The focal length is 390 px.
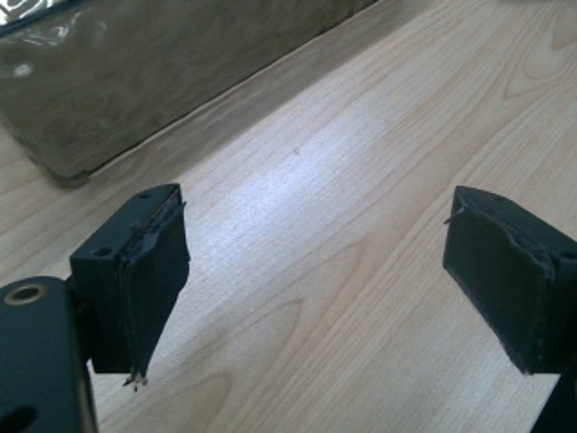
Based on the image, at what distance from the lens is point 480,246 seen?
92mm

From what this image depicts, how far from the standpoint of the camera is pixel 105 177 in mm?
170

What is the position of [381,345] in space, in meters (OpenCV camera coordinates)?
(0.038, 0.052, 0.158)

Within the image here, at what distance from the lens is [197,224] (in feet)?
0.550

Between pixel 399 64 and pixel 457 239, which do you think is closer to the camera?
pixel 457 239

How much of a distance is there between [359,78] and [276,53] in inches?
1.92

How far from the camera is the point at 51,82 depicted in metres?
0.122

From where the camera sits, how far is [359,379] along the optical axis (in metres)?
0.151

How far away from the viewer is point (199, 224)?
168 millimetres

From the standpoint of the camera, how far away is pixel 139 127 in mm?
170

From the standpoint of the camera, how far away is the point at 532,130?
0.225m

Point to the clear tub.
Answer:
(136, 82)

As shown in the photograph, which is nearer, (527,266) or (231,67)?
(527,266)

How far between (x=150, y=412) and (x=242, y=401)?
0.105 feet

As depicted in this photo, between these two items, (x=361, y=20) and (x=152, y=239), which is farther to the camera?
(x=361, y=20)

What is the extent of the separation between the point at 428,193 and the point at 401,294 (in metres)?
0.055

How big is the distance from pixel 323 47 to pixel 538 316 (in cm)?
19.3

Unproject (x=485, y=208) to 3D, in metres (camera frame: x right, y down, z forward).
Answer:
(0.046, -0.002, 0.091)
